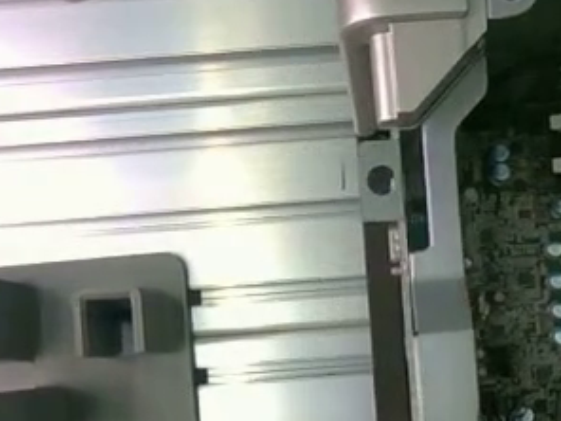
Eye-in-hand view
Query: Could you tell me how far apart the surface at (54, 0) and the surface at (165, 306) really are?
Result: Around 16.9 centimetres, point to point.
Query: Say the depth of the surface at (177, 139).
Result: Approximately 40.1 centimetres.
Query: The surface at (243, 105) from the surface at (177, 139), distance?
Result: Around 3.8 centimetres.
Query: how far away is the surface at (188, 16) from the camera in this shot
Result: About 41.1 centimetres.
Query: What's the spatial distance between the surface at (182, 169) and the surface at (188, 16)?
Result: ~7.9 centimetres
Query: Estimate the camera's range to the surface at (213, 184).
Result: The depth is 39.4 centimetres.
